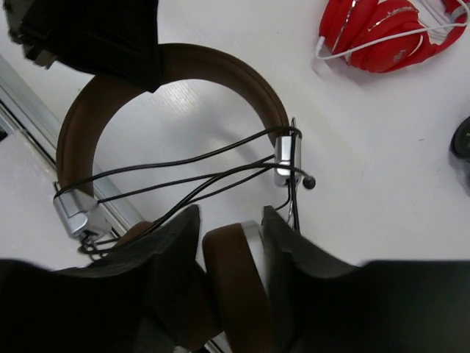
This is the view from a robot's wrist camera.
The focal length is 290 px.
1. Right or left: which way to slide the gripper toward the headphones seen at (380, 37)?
Right.
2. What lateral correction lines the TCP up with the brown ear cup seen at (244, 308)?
0.7 cm right.
